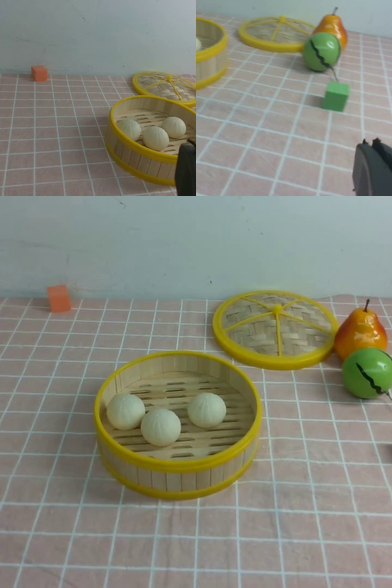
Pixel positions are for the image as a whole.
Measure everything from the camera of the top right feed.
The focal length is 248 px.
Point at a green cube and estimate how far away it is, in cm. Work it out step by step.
Position in the image: (335, 96)
Edges: (332, 110), (339, 83)
Apparent size = sqrt((339 - 332)**2 + (110 - 83)**2) = 28 px
Real size ~ 4.5 cm
Depth = focal length * real size / apparent size = 248 * 4.5 / 28 = 39.9 cm
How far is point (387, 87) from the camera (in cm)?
47.1
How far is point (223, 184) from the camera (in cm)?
27.1
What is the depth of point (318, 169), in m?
0.297
